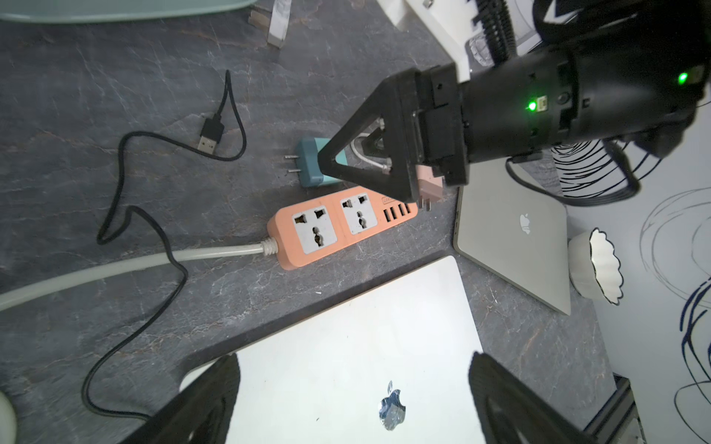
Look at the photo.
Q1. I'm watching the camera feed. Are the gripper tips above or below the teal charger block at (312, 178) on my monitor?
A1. In the picture, the gripper tips are below the teal charger block at (312, 178).

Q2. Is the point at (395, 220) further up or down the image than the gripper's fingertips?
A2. The point at (395, 220) is further up in the image.

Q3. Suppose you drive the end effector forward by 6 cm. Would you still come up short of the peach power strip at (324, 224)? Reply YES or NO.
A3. YES

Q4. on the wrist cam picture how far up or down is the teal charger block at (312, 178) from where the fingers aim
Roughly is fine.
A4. 2 cm up.

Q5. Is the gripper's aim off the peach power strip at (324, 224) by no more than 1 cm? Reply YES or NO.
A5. NO

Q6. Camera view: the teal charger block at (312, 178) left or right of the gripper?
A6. I'd say left.

